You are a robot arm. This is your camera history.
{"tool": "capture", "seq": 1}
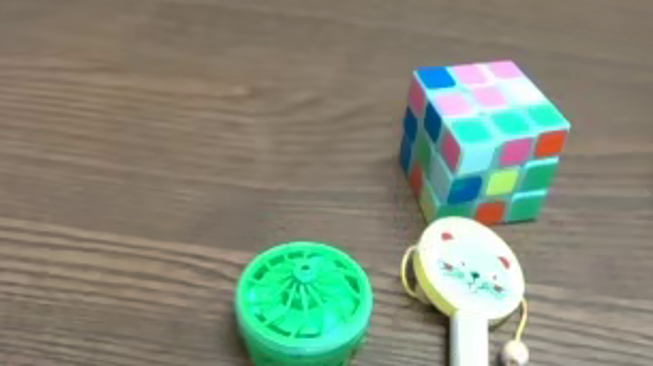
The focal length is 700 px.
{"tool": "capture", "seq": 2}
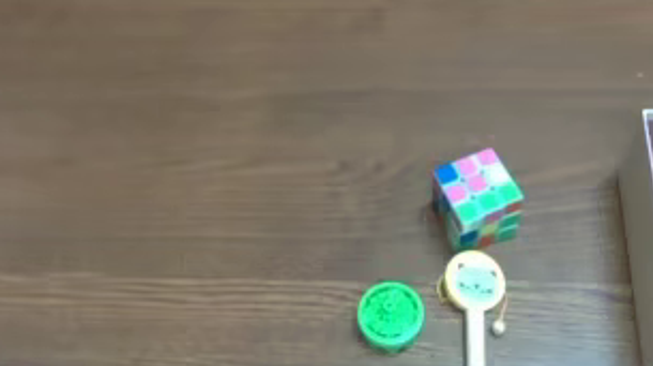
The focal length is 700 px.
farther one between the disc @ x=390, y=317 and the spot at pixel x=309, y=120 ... spot at pixel x=309, y=120
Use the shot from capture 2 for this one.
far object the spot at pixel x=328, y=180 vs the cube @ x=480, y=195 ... spot at pixel x=328, y=180
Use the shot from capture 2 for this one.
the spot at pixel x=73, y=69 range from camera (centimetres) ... 75.6
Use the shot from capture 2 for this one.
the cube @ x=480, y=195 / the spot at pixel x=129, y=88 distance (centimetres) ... 38.7
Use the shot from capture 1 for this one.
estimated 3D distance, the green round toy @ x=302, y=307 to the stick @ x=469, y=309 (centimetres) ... 6.7
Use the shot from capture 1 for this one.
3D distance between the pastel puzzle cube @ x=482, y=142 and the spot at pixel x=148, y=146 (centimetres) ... 16.9
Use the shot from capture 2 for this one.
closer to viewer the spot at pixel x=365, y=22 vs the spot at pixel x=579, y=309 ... spot at pixel x=579, y=309
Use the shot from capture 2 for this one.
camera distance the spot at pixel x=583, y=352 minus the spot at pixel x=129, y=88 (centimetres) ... -20.5
